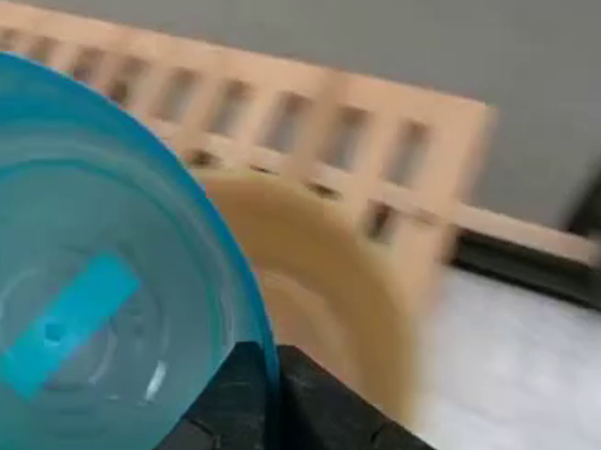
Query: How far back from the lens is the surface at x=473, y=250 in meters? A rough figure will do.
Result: I'd estimate 0.41 m.
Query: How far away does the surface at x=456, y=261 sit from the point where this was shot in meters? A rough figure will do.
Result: I'd estimate 0.41 m.
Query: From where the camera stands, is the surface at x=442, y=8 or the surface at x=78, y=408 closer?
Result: I'd say the surface at x=78, y=408.
